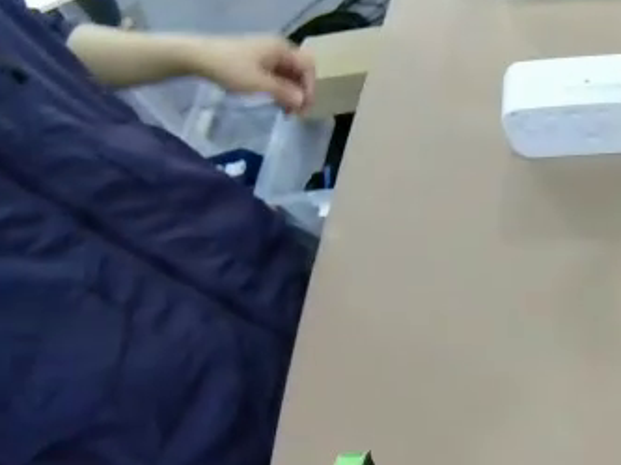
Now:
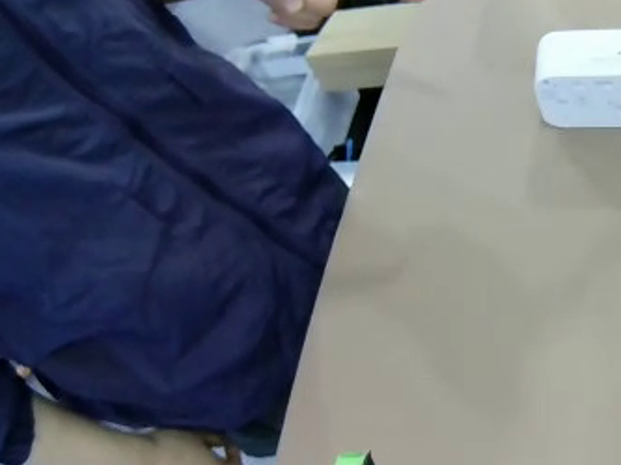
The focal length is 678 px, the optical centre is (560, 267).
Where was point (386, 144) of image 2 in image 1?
[356, 187]
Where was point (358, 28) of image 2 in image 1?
[331, 54]
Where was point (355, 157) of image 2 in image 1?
[331, 186]
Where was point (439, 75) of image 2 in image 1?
[407, 109]
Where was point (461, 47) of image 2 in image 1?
[428, 79]
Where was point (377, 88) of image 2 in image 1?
[350, 116]
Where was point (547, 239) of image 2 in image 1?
[523, 274]
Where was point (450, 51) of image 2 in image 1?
[417, 83]
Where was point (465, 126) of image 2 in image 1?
[435, 160]
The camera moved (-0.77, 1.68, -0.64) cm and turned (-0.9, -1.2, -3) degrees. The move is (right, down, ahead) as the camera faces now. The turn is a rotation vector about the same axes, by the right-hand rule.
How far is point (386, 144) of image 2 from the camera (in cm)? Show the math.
In image 1: (356, 187)
Lens distortion: too large to triangulate
Depth: about 58.4 cm
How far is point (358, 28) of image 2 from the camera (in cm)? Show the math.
In image 1: (331, 54)
Lens distortion: too large to triangulate
Depth: about 163.0 cm
